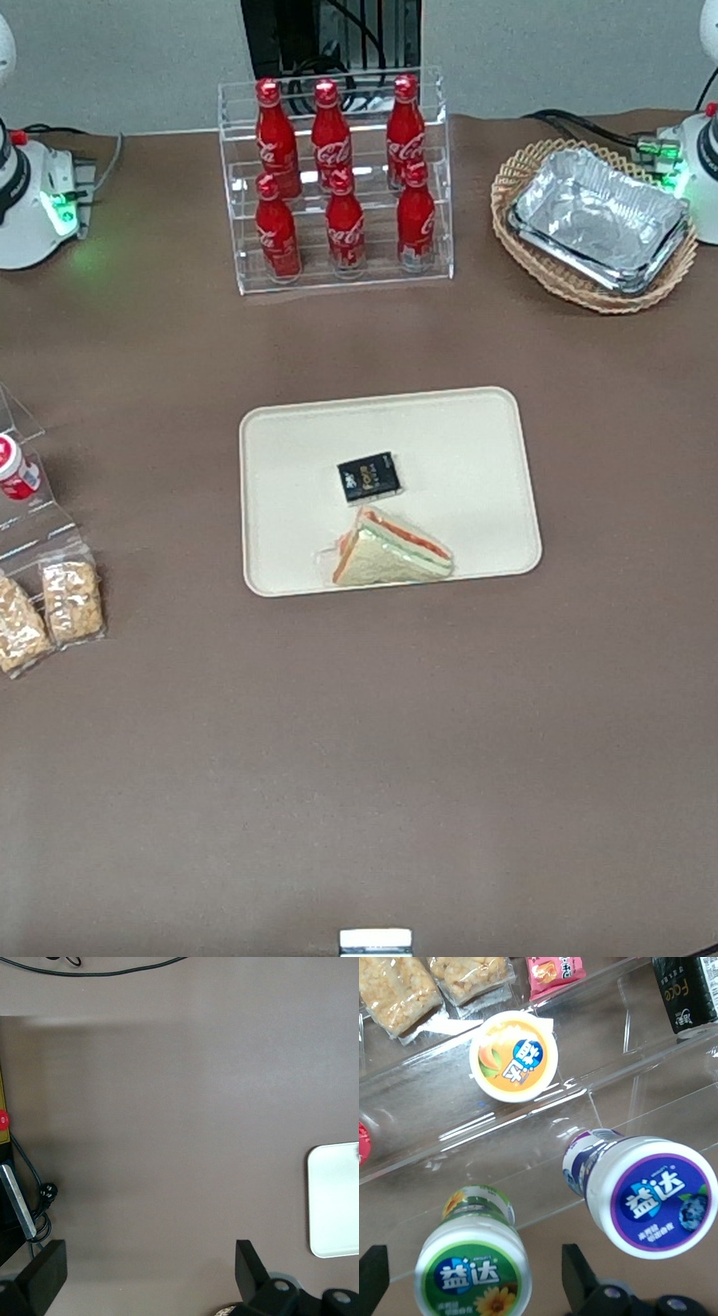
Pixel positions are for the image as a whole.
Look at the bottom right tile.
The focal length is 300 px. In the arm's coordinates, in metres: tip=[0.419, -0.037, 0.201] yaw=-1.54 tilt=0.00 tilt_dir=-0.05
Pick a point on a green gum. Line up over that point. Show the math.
Green gum: at (473, 1271)
Going straight down, the gripper lands at: (477, 1247)
Offset right in the image ≈ -0.001 m
Offset up in the image ≈ -0.001 m
Image right, in the arm's axes = (cos(yaw), sin(yaw)) = (cos(-1.54), sin(-1.54)) = (0.031, -1.000)
Image up, in the arm's axes = (-sin(yaw), cos(yaw)) = (1.000, 0.031)
Move = offset right * image right + offset up * image up = -0.001 * (0.031, -1.000) + (-0.001) * (1.000, 0.031) = (-0.001, 0.001) m
New position = tip + move = (0.419, -0.037) + (-0.001, 0.001) = (0.418, -0.036) m
Length of the move = sqrt((-0.001)^2 + 0.001^2) = 0.001 m
Already lined up (within 0.02 m)? 0.001 < 0.02, so yes
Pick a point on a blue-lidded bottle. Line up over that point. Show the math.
Blue-lidded bottle: at (653, 1197)
Going straight down, the gripper lands at: (477, 1247)
Offset right in the image ≈ 0.079 m
Offset up in the image ≈ 0.031 m
Image right, in the arm's axes = (cos(yaw), sin(yaw)) = (cos(-1.54), sin(-1.54)) = (0.031, -1.000)
Image up, in the arm's axes = (-sin(yaw), cos(yaw)) = (1.000, 0.031)
Move = offset right * image right + offset up * image up = 0.079 * (0.031, -1.000) + 0.031 * (1.000, 0.031) = (0.033, -0.078) m
New position = tip + move = (0.419, -0.037) + (0.033, -0.078) = (0.452, -0.115) m
Length of the move = sqrt(0.033^2 + (-0.078)^2) = 0.085 m
Already lined up (within 0.02 m)? 0.085 >= 0.02, so no
